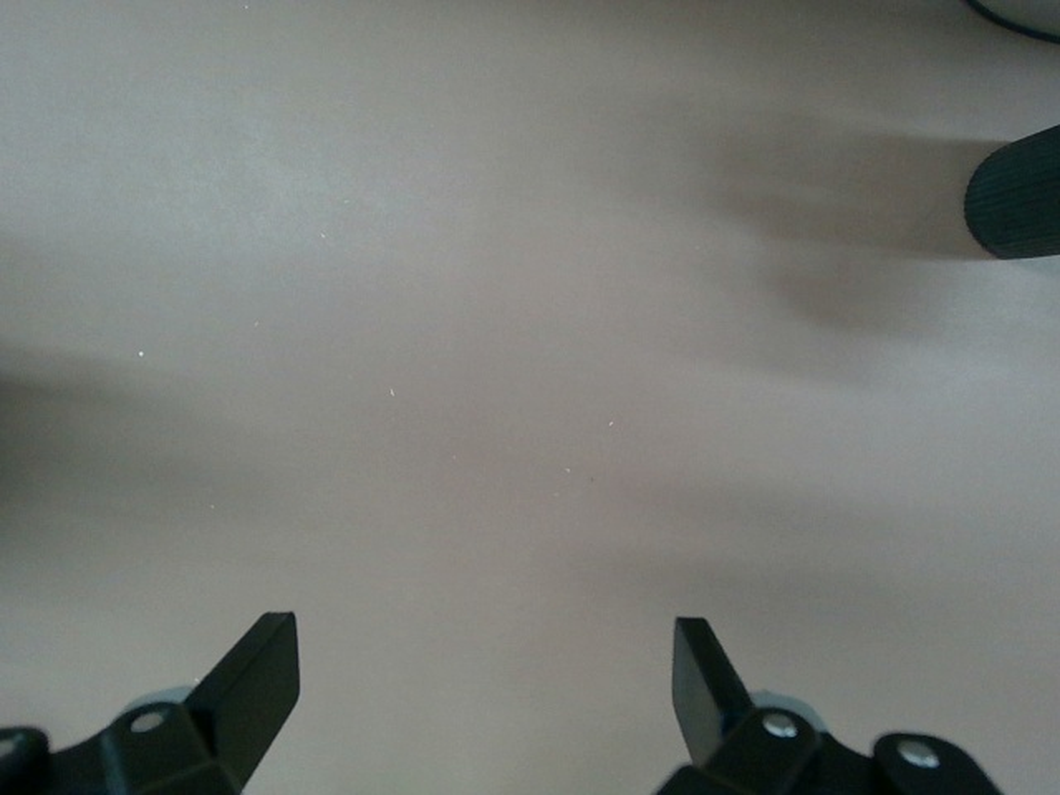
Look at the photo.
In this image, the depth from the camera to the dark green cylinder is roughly 48 cm.
